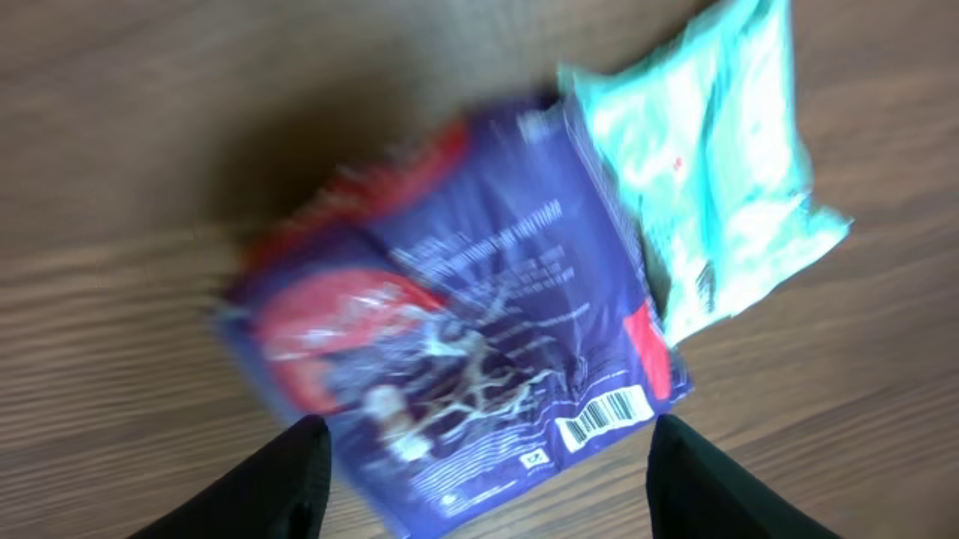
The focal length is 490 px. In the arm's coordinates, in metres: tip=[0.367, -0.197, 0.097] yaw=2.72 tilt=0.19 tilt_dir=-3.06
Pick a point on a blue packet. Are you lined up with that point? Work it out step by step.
Blue packet: at (438, 316)
Going straight down, the gripper lands at: (451, 336)
Offset right in the image ≈ -0.003 m
Offset up in the image ≈ 0.006 m
Image right, in the arm's axes = (cos(yaw), sin(yaw)) = (cos(2.72), sin(2.72)) = (-0.912, 0.409)
Image up, in the arm's axes = (-sin(yaw), cos(yaw)) = (-0.409, -0.912)
Move = offset right × image right + offset up × image up = -0.003 × (-0.912, 0.409) + 0.006 × (-0.409, -0.912) = (0.000, -0.007) m
New position = tip + move = (0.367, -0.197) + (0.000, -0.007) = (0.367, -0.204) m
Distance to move = √(0.000² + (-0.007)²) = 0.007 m
Lined up (within 0.02 m)? 0.007 < 0.02, so yes
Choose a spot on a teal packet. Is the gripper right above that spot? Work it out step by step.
Teal packet: at (691, 117)
Going straight down, the gripper lands at: (451, 336)
Offset right in the image ≈ 0.082 m
Offset up in the image ≈ 0.057 m
Image right, in the arm's axes = (cos(yaw), sin(yaw)) = (cos(2.72), sin(2.72)) = (-0.912, 0.409)
Image up, in the arm's axes = (-sin(yaw), cos(yaw)) = (-0.409, -0.912)
Move = offset right × image right + offset up × image up = 0.082 × (-0.912, 0.409) + 0.057 × (-0.409, -0.912) = (-0.098, -0.018) m
New position = tip + move = (0.367, -0.197) + (-0.098, -0.018) = (0.269, -0.215) m
Distance to move = √((-0.098)² + (-0.018)²) = 0.100 m
Lined up (within 0.02 m)? 0.100 ≥ 0.02, so no
